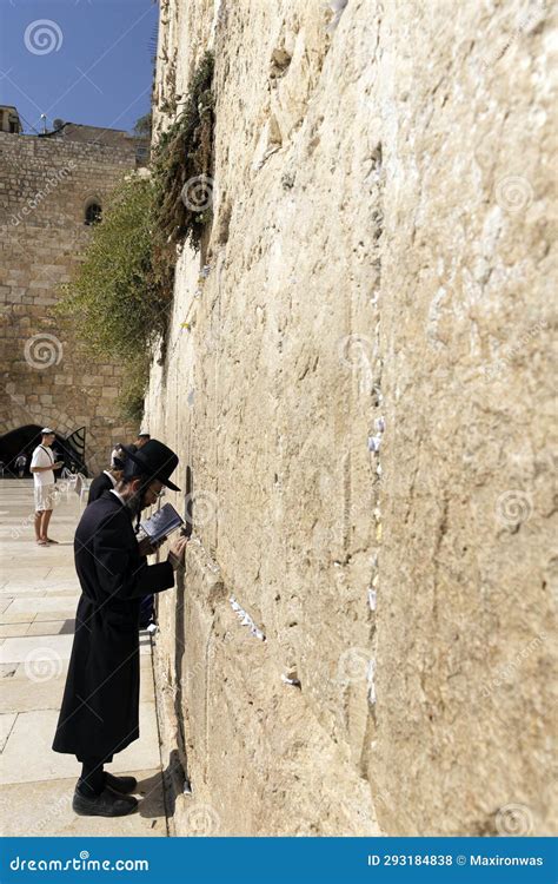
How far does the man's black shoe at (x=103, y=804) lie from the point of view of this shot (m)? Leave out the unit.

4.450

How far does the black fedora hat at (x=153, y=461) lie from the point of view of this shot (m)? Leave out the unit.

4.569

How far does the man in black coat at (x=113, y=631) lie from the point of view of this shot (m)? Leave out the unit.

4.469

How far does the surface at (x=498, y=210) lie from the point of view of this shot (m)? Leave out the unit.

2.066

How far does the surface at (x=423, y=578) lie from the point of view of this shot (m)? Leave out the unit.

2.231

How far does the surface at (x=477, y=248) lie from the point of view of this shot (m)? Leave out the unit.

2.107

